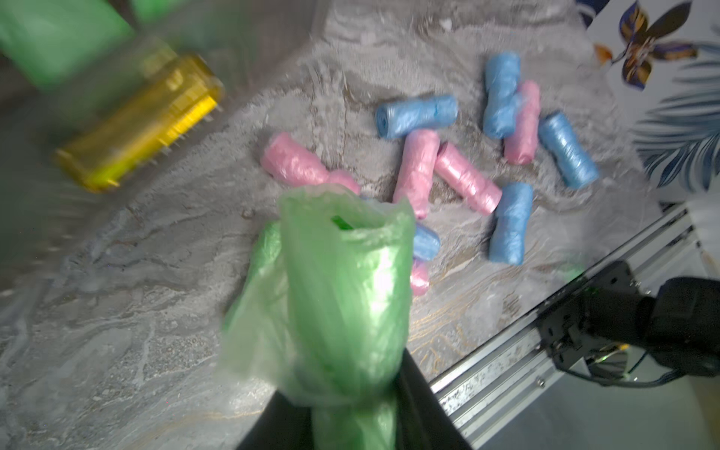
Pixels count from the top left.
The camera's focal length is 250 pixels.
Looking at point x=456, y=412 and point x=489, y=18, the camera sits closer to point x=456, y=412.
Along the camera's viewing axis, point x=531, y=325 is 33 centimetres out.
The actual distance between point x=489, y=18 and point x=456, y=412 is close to 51 centimetres.
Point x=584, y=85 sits 42 centimetres from the camera.
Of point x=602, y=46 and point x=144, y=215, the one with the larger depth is point x=602, y=46.
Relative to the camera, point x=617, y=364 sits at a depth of 33 centimetres.
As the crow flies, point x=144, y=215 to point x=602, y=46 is 72 centimetres.
